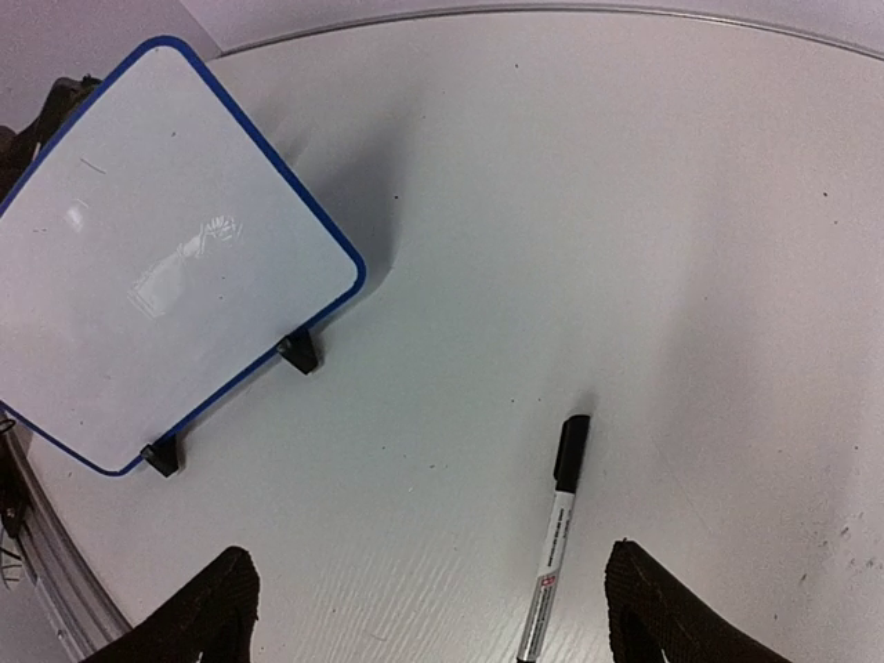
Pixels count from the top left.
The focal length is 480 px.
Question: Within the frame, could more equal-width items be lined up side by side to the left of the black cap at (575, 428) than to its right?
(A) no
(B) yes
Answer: B

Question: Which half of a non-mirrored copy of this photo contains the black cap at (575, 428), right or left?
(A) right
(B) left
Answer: A

